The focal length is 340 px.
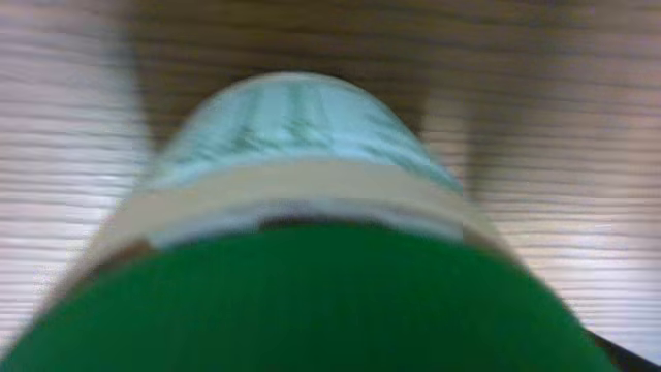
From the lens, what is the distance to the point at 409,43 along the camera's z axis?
3.16 inches

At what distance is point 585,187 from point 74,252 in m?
0.161

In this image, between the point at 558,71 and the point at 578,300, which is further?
the point at 578,300

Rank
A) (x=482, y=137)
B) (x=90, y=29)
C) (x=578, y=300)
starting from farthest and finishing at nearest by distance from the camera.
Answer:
(x=578, y=300)
(x=482, y=137)
(x=90, y=29)

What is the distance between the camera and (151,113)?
0.270 feet

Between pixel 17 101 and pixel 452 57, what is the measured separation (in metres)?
0.105

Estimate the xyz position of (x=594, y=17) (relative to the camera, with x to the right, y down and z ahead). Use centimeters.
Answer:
(6.5, -4.1, 8.1)

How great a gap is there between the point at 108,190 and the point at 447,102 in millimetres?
95

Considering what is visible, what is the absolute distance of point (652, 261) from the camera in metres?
0.128

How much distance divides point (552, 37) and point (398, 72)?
3.9cm

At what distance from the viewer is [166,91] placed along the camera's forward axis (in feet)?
0.262

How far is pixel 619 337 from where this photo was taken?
15.0cm

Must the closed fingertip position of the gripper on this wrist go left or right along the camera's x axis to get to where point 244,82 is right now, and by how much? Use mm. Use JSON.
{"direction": "left", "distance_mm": 20}

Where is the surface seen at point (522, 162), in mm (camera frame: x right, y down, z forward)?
(58, -7, 100)

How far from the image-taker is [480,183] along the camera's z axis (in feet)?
0.335

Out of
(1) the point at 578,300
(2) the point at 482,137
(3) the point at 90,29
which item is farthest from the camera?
(1) the point at 578,300

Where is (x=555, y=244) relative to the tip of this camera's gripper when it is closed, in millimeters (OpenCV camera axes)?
(81, -14, 23)

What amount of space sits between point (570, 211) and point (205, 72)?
0.394 feet

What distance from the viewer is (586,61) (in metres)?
0.087

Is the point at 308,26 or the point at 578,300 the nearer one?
the point at 308,26

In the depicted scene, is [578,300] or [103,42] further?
[578,300]

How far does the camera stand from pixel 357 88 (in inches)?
3.30

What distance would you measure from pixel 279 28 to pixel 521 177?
0.082 metres

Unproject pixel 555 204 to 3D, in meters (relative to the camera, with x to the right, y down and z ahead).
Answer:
(0.075, 0.006, 0.109)

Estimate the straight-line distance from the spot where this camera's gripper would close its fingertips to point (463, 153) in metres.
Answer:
0.059

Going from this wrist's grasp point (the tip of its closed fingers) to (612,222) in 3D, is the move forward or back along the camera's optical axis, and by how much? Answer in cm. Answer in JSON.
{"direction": "forward", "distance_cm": 2.1}

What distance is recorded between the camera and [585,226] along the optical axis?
0.115m
